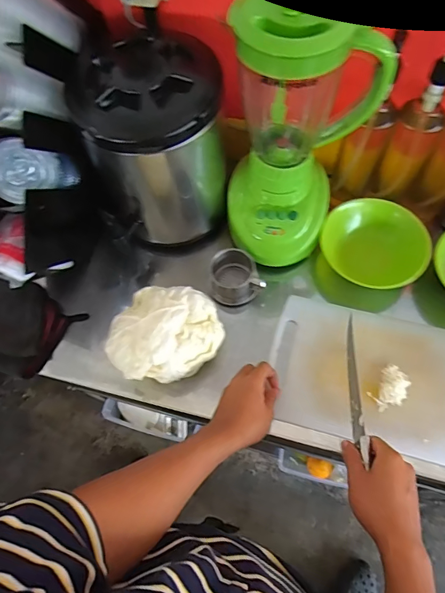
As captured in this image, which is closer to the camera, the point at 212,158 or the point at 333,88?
the point at 333,88

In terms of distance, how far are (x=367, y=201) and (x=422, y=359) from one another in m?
0.272

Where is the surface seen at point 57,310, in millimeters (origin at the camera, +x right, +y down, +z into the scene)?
(-290, 25, 711)

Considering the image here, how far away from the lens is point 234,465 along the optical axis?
1.310m

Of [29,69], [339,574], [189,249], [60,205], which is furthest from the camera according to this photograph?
[339,574]

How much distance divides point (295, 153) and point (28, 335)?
0.527 meters

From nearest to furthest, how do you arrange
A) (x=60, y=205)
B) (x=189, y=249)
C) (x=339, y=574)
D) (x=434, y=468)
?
(x=434, y=468)
(x=60, y=205)
(x=189, y=249)
(x=339, y=574)

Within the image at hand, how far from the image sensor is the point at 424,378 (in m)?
0.611

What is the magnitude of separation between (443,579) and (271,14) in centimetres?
143.7

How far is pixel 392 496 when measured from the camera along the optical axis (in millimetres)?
457

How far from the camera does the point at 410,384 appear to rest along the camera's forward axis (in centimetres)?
60.6

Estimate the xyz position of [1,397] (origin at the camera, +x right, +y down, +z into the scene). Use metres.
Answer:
(-0.796, 0.365, 1.454)

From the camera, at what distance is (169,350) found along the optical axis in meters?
0.577

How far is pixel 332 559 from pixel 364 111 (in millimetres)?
1173

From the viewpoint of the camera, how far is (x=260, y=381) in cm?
57.0

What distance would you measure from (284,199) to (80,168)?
34.1 centimetres

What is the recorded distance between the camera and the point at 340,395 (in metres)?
0.591

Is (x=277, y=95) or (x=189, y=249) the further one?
(x=189, y=249)

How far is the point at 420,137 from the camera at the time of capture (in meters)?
0.594

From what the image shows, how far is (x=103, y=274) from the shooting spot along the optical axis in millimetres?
749

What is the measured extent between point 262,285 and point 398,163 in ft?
0.953

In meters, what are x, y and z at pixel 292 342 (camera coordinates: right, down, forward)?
(0.113, 0.074, 0.653)

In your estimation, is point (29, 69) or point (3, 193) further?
point (3, 193)
